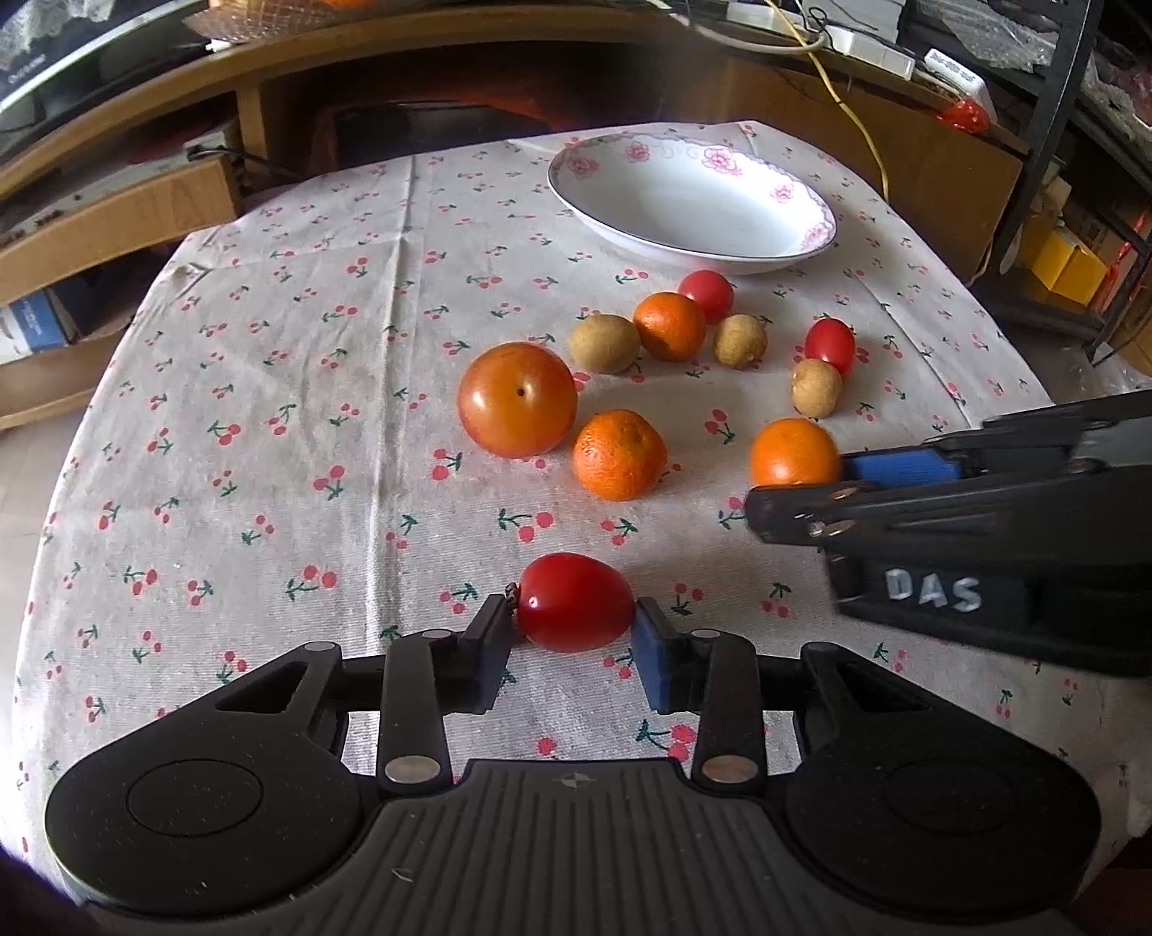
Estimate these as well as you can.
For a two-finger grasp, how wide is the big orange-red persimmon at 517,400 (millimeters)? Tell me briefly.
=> Edge to edge, the big orange-red persimmon at 517,400 spans 41 mm.
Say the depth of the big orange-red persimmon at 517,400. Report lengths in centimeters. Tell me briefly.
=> The big orange-red persimmon at 517,400 is at a depth of 17.5 cm.
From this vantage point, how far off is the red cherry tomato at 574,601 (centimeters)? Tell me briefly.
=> The red cherry tomato at 574,601 sits 13.7 cm from the camera.
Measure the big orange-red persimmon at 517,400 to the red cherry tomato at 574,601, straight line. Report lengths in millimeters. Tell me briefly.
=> Straight-line distance, the big orange-red persimmon at 517,400 to the red cherry tomato at 574,601: 71 mm.
